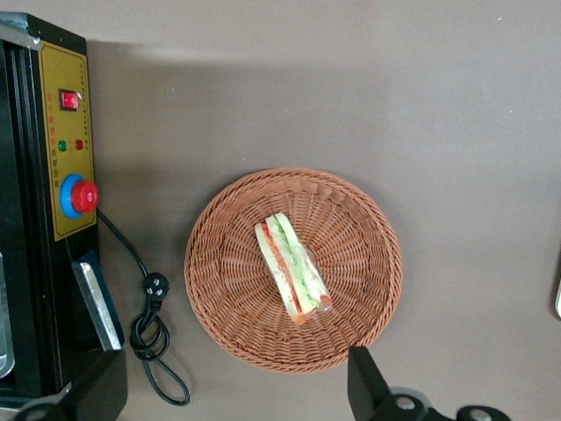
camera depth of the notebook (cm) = Not in this picture.
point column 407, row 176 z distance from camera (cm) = 54
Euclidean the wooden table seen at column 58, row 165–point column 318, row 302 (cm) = Not in this picture.
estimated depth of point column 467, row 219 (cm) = 55
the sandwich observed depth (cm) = 49
